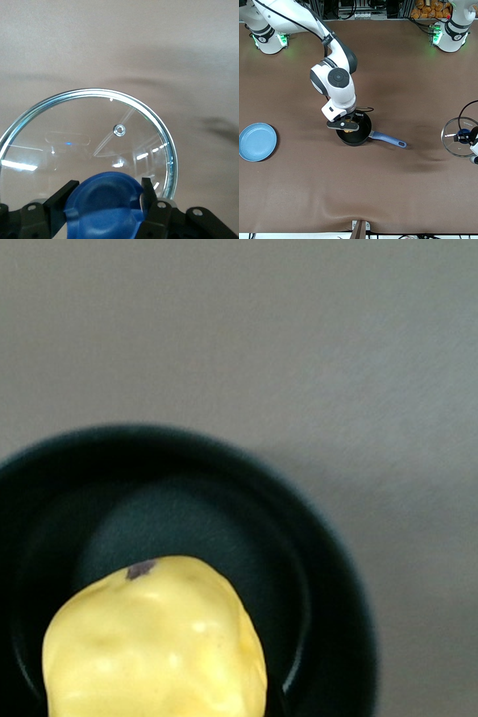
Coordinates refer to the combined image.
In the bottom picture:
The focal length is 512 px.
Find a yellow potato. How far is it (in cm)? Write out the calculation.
Pixel: (154, 688)
Endpoints: (45, 691), (266, 691)
Size in pixels = 266 − 45 = 221 px
Real size ≈ 5.5 cm
Depth = focal length × real size ÷ size in pixels = 512 × 5.5 ÷ 221 = 12.7 cm
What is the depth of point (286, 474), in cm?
25.4
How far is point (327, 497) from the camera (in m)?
0.25
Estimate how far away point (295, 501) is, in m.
0.24
